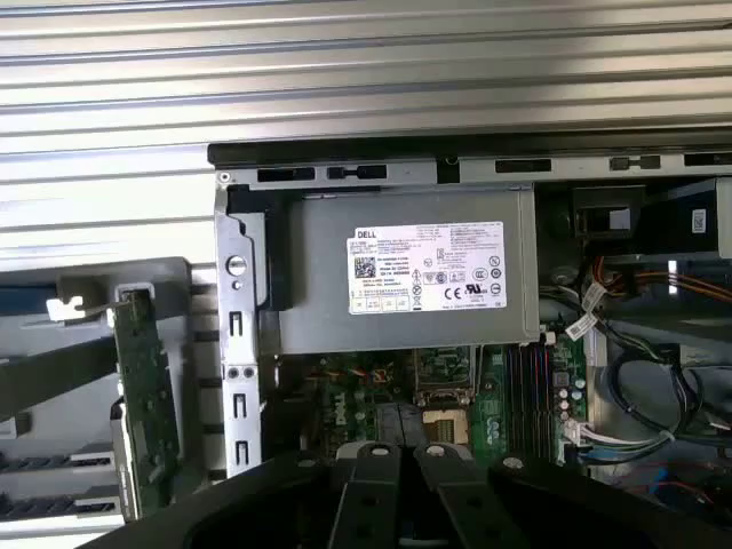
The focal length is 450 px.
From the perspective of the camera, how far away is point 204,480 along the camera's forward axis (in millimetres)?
374

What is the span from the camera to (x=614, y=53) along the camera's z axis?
370 mm

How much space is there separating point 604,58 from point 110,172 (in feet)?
1.382

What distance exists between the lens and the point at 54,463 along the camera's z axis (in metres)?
0.357

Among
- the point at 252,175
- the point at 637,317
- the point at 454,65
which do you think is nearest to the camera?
the point at 252,175

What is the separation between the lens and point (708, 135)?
215 mm

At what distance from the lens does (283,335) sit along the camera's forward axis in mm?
221

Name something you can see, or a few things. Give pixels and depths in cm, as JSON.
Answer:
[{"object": "power supply", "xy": [406, 286], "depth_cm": 22.2}, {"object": "card", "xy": [142, 402], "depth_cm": 31.4}]

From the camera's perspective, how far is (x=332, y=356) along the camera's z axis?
36.4cm

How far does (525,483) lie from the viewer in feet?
0.327

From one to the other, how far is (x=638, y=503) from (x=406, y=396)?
282 millimetres

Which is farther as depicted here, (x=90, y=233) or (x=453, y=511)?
(x=90, y=233)

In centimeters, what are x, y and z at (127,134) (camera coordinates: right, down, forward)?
(-19.9, -12.0, 37.2)

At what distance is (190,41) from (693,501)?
1.812 feet

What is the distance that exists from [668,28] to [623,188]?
0.822ft

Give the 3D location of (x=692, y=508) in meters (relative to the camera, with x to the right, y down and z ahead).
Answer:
(0.259, 0.182, 0.355)

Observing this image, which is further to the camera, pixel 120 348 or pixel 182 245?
pixel 182 245

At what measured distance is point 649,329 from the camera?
0.308m
